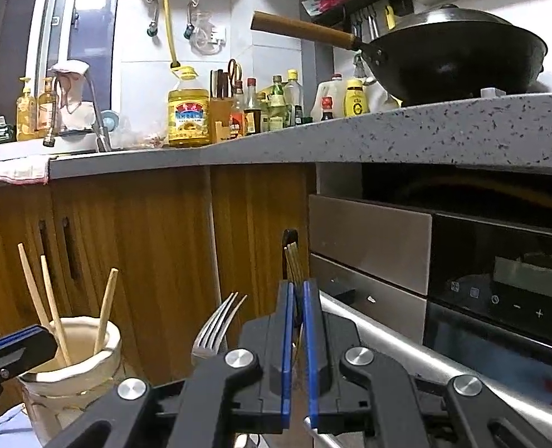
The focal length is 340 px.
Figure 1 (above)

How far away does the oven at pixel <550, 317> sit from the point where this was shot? Roughly 171 millimetres.
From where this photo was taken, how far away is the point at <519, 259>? Roughly 193 millimetres.
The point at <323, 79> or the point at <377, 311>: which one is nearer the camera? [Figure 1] The point at <377, 311>.
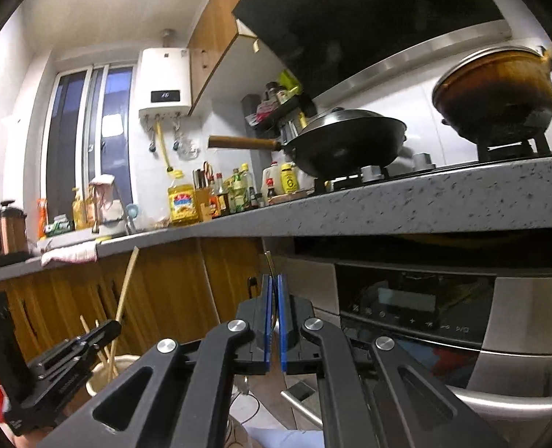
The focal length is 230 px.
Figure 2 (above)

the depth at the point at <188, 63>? Roughly 1183 millimetres.
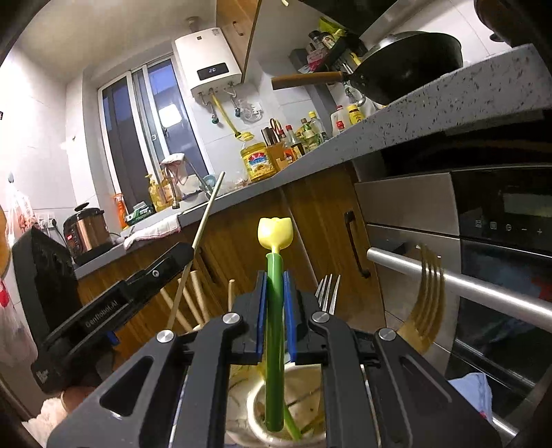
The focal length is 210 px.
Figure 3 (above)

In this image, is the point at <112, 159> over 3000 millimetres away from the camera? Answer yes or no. No.
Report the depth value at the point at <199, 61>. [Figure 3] Roughly 1018 millimetres.
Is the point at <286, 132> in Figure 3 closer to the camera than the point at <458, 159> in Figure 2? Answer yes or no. No.
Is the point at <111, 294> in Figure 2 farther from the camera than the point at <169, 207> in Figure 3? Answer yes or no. No.
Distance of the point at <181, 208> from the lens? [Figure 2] Roughly 1139 millimetres.
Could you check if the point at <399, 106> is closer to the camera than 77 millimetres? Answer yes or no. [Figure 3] No.
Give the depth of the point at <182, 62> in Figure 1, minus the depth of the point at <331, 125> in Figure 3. 211 millimetres.
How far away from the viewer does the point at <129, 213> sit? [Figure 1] Roughly 781 millimetres.
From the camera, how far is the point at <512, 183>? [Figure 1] Roughly 289 millimetres.
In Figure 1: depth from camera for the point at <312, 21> Roughly 1089 millimetres.
